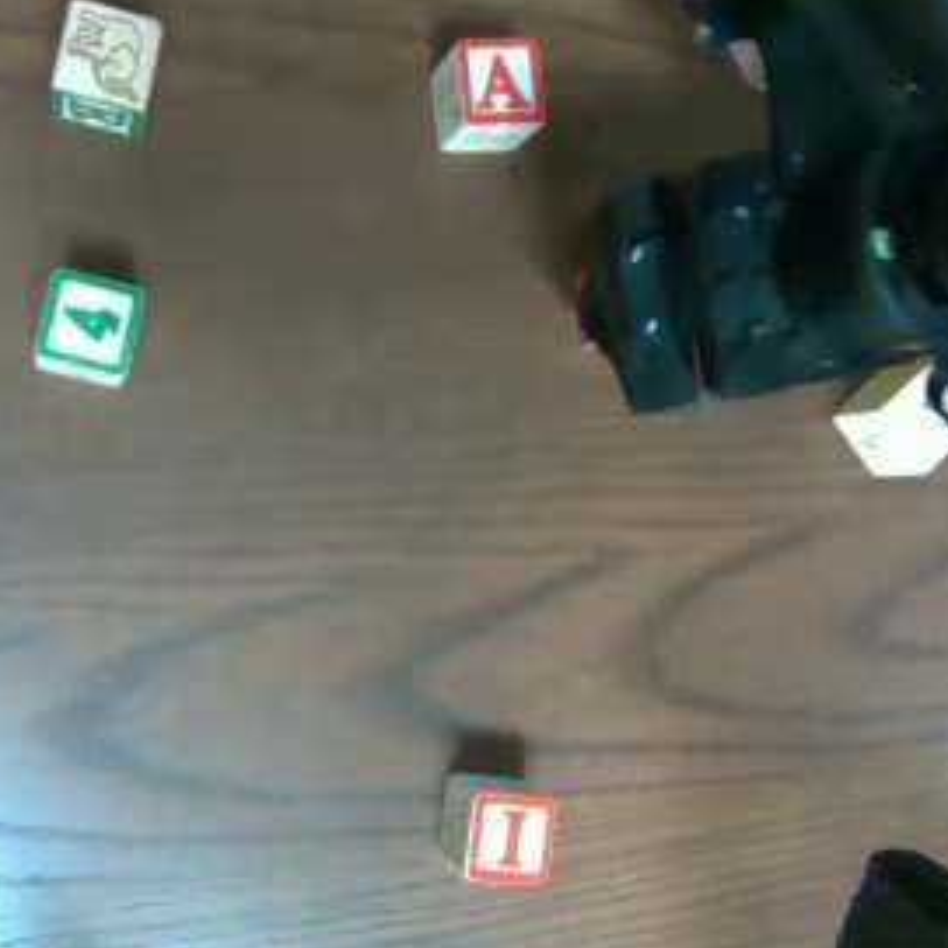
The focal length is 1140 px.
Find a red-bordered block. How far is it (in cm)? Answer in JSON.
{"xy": [515, 816], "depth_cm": 38.6}
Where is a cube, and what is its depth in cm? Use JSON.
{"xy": [96, 306], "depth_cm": 35.9}
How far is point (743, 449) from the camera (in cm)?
43.8
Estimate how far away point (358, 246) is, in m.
0.41
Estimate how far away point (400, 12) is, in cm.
41.2
